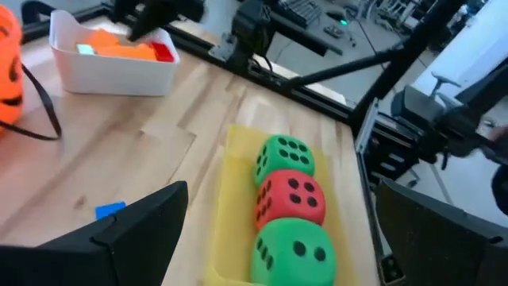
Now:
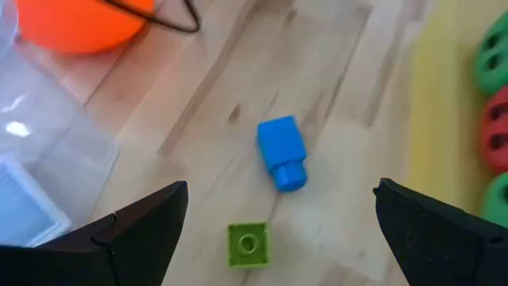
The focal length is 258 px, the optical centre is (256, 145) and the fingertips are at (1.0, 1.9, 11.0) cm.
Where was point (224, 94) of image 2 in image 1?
[73, 187]
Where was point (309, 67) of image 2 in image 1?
[148, 170]
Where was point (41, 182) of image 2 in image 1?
out of view
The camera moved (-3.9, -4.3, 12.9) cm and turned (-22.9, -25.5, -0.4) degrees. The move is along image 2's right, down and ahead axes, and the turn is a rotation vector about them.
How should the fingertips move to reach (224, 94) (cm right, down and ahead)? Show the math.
Same point in image 1: (73, 187)
Lens distortion: small, but there's too little parallax to triangulate reliably
Depth by eye: about 26.3 cm
Right of the camera = (x - centre x) * depth / focal length = (224 - 256) * 26.3 / 258 = -3.3 cm
Down from the camera = (y - centre y) * depth / focal length = (94 - 145) * 26.3 / 258 = -5.2 cm
Offset = (right, down, depth) - fingertips = (-3.3, -5.2, 26.3) - (1.0, 1.9, 11.0) = (-4.3, -7.1, 15.3) cm
Between the fingers? no
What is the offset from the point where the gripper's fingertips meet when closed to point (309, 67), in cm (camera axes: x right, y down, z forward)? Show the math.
Same point in image 1: (148, 170)
Lens distortion: small
With the camera's turn undone = (148, 170) rotated by (22.9, 25.5, 0.4) degrees = (268, 64)
Shift in x = 268 - 309 = -41 px
Pixels from centre = 268 - 256 = 12 px
Depth = (focal length * move right - pixels from centre * move ahead) / shift = (258 * (-3.9) - 12 * 12.9) / (-41) = (-1006.2 - 154.8) / (-41) = -1161 / (-41) = 28.3 cm
Right of the camera = (x - centre x) * depth / focal length = (309 - 256) * 28.3 / 258 = 5.8 cm
Down from the camera = (y - centre y) * depth / focal length = (67 - 145) * 28.3 / 258 = -8.6 cm
Offset = (right, down, depth) - fingertips = (5.8, -8.6, 28.3) - (1.0, 1.9, 11.0) = (4.8, -10.5, 17.3) cm
Between the fingers? no
